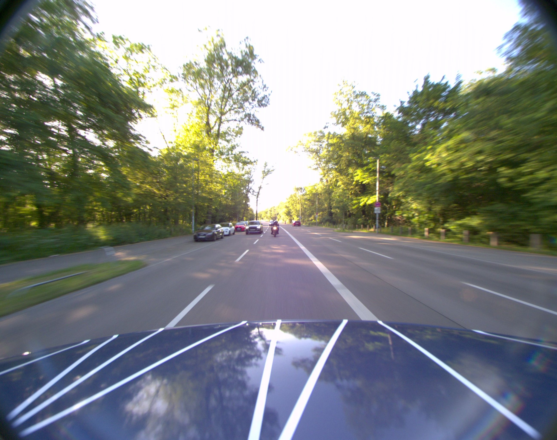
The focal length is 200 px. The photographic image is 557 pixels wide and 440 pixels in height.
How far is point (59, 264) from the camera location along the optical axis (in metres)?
7.79

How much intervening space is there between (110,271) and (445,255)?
1309 centimetres

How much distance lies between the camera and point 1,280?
5833 mm

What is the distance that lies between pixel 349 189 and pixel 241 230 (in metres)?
17.4

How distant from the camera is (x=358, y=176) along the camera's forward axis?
85.8 ft

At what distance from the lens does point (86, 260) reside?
8708 millimetres

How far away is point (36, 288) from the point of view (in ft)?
16.2

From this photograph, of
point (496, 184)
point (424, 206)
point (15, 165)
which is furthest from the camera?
point (424, 206)

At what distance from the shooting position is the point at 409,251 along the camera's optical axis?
31.7 ft

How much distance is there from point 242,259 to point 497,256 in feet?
36.3

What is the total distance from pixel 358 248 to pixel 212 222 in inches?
1089

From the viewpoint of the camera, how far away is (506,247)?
10826mm

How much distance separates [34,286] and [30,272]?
104 inches

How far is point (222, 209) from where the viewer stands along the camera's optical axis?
129ft

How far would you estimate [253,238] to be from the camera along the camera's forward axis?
19.0 m

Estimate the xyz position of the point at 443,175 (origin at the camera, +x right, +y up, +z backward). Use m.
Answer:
(10.21, 2.90, -12.19)

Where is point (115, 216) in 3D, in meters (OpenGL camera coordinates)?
(-18.06, 0.64, -21.50)

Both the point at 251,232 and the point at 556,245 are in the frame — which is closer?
the point at 556,245

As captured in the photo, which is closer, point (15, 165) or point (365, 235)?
point (15, 165)

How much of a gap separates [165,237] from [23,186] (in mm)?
9947

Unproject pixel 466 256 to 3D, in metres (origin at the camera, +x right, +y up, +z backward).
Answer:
(7.99, -1.46, -8.37)

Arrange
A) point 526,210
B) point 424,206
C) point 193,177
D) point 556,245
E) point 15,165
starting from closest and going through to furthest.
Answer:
point 15,165
point 556,245
point 526,210
point 424,206
point 193,177

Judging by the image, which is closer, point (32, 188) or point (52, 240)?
point (32, 188)
